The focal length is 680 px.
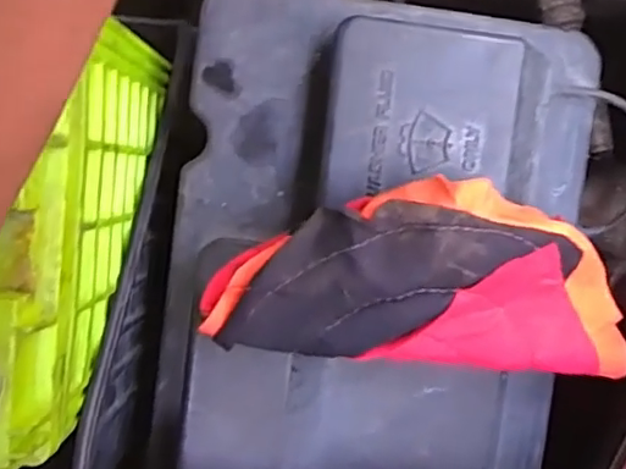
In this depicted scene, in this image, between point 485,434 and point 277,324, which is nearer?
point 277,324

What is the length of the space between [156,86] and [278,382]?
0.561 feet

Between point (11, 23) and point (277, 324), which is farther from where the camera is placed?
point (277, 324)

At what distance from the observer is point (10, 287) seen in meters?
0.23

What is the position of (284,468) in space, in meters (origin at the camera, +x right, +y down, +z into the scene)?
(-0.012, 0.101, 0.296)

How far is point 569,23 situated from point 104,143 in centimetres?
26.4

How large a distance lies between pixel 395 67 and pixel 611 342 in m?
0.15

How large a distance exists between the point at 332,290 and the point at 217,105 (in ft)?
0.35

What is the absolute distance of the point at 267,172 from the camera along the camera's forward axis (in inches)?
12.29

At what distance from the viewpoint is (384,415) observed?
31.5 cm

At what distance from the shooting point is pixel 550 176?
1.048 feet

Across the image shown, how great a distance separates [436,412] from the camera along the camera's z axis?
1.041ft

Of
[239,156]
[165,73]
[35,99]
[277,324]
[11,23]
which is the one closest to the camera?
[11,23]

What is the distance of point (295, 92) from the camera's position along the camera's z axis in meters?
0.31

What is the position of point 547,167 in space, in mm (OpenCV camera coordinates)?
(111, -32, 319)

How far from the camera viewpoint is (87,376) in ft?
0.91

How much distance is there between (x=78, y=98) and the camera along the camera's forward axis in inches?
9.50

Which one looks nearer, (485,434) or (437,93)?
(437,93)

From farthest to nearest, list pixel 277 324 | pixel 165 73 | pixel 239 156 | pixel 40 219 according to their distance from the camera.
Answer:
pixel 165 73 → pixel 239 156 → pixel 277 324 → pixel 40 219

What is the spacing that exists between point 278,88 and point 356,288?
0.356 feet

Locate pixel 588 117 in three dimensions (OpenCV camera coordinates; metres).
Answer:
(0.132, -0.056, 0.321)

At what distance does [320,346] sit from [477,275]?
6.7 cm

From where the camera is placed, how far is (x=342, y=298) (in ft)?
0.85
